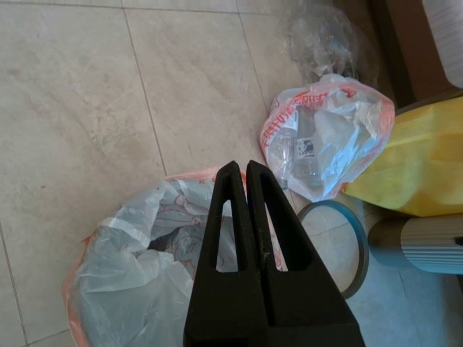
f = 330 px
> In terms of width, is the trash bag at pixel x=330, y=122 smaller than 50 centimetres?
yes
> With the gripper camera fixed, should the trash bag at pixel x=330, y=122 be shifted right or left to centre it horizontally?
left
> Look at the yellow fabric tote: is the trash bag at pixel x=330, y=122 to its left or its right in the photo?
left
